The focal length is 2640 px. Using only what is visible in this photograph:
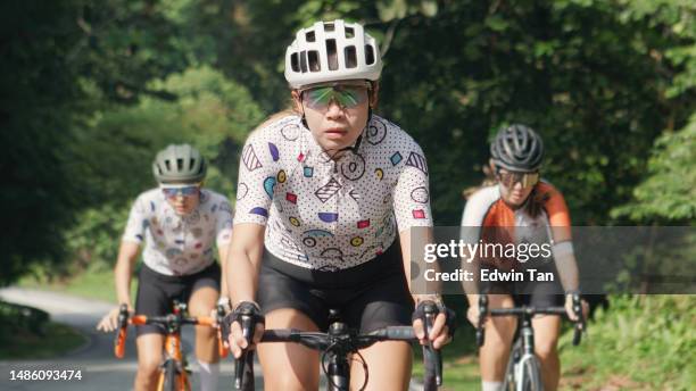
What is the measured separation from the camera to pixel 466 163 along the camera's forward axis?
35.4 m

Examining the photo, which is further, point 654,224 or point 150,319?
point 654,224

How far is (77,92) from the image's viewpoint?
1734 inches

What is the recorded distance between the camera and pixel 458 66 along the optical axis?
1382 inches

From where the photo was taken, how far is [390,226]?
11.7 metres

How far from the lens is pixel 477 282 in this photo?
17.0m

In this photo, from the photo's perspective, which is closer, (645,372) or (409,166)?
(409,166)

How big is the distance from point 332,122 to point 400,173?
1.65 ft

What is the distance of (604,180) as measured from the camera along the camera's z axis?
33875 mm

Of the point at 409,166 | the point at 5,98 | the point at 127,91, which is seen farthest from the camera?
the point at 127,91

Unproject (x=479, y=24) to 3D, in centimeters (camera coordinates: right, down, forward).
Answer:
(167, -218, 3366)

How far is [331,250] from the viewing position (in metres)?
11.4

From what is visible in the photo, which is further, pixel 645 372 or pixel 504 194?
pixel 645 372

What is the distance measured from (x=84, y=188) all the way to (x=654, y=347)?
19.1 metres

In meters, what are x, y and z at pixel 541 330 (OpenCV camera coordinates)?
(1.30, 0.90, 17.66)

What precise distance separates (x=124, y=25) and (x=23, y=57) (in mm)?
8879

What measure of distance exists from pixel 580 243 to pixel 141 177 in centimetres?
2463

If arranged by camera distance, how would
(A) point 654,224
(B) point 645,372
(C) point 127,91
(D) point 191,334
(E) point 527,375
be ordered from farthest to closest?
(C) point 127,91
(D) point 191,334
(A) point 654,224
(B) point 645,372
(E) point 527,375

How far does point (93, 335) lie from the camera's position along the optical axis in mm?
49812

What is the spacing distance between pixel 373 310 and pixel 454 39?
24.5 meters

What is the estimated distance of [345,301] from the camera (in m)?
11.6

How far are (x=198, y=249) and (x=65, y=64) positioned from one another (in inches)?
925

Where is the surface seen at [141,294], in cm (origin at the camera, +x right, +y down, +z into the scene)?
(-158, 76, 2025)
